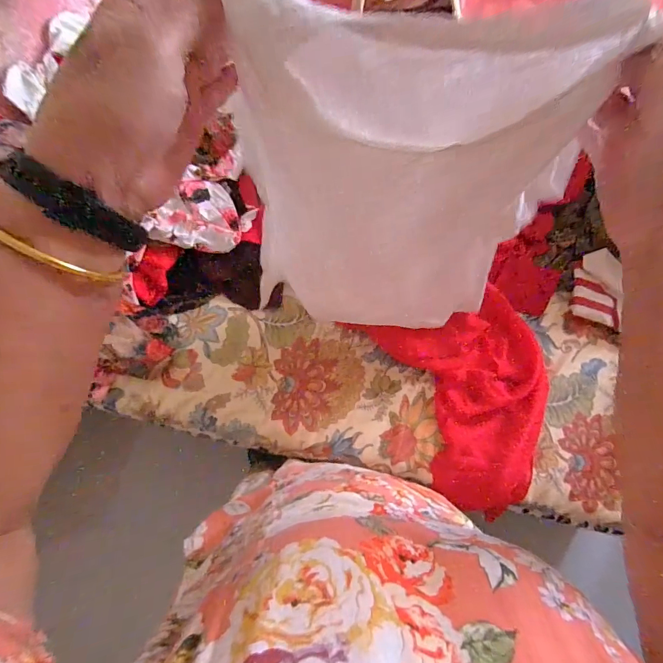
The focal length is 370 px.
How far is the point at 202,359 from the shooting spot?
71.1cm

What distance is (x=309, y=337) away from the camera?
72.9 centimetres

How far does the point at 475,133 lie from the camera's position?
29.1cm

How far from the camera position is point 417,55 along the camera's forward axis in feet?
0.823

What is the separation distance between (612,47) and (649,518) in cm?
31.5

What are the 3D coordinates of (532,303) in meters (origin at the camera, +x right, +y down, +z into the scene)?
(0.421, -0.056, 0.748)

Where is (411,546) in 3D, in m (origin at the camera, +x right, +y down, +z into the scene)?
(0.054, 0.144, 0.232)

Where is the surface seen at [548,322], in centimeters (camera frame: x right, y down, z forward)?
(45.5, -1.5, 74.5)

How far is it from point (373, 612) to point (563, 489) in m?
0.631

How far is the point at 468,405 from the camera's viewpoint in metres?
0.682

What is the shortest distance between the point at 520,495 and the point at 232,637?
2.119ft

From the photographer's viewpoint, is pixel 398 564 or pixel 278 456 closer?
pixel 398 564

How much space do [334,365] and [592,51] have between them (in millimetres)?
567

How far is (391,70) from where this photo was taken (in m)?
0.261

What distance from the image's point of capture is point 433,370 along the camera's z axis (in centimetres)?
69.7

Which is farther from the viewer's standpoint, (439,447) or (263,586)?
(439,447)

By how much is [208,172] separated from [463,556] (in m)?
0.751

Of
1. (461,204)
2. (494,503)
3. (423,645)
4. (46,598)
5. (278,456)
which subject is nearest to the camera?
(423,645)

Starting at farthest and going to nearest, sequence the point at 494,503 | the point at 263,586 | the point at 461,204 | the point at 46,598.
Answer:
the point at 494,503 > the point at 46,598 > the point at 461,204 > the point at 263,586

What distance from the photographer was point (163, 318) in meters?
0.726

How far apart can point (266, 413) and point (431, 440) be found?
0.315m

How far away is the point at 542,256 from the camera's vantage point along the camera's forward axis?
2.387 ft
